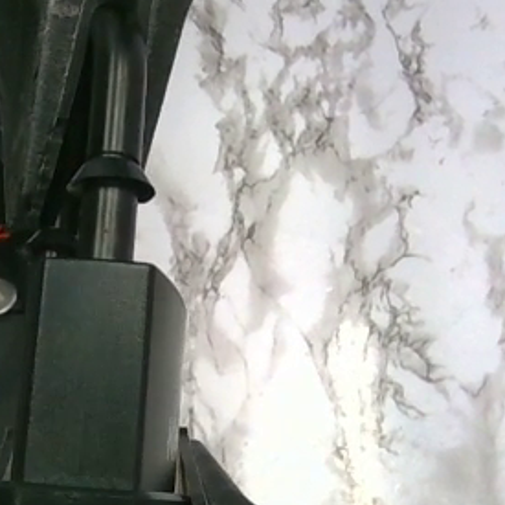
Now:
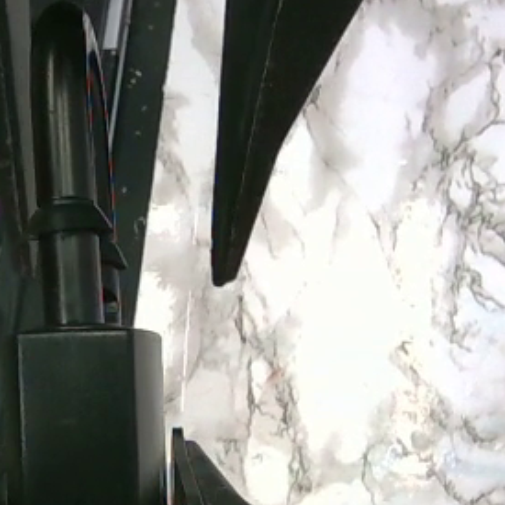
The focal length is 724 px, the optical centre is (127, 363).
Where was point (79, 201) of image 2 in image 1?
moved
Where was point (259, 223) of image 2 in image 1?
[205, 340]
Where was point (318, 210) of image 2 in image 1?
[258, 330]
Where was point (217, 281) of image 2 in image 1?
moved
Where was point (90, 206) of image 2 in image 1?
moved
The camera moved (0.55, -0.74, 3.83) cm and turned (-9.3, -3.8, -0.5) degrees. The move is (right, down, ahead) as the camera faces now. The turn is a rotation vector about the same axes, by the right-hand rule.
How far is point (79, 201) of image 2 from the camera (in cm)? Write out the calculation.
In image 1: it moved, so can't triangulate
Estimated depth ≈ 11.5 cm
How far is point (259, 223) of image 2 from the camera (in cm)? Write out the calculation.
In image 1: (205, 340)
Lens distortion: small
Without the rotation = (205, 340) rotated by (9.3, 3.8, 0.5) degrees = (257, 221)
Parallax in x = 257 - 259 = -2 px, too small to triangulate
Estimated depth ≈ 45.9 cm
